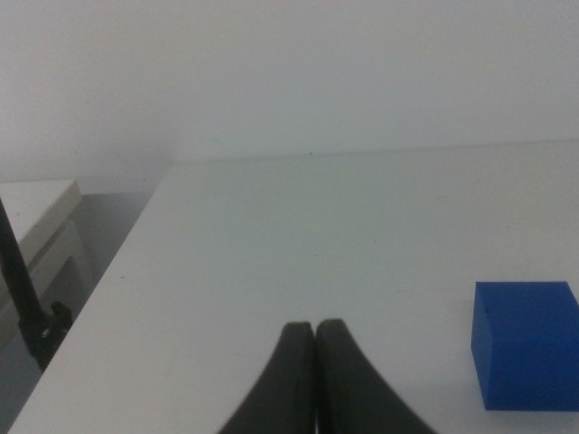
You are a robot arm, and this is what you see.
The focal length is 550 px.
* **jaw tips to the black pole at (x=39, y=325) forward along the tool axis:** 30.5 centimetres
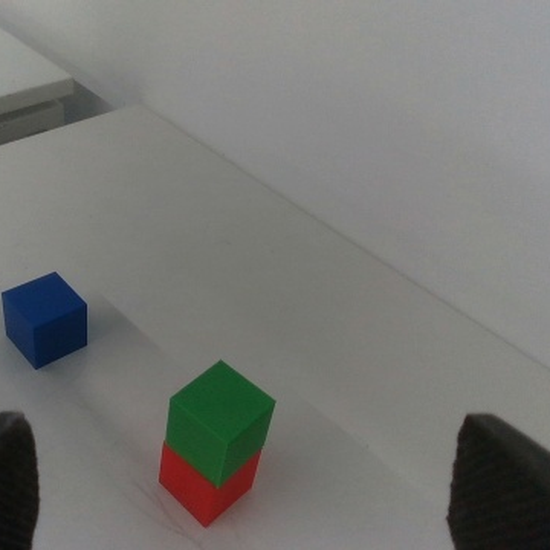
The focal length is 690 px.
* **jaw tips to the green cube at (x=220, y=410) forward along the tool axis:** 28.8 centimetres
